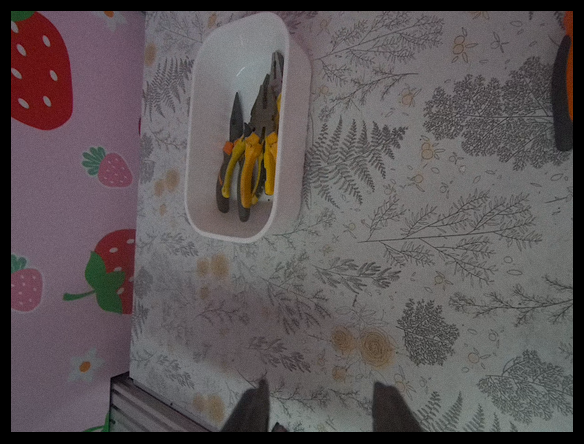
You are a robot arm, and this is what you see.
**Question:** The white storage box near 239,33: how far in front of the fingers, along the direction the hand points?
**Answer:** 40.4 cm

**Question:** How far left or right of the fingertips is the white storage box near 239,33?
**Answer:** left by 10.3 cm

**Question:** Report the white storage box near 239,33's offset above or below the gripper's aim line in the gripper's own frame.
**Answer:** up by 11.8 cm

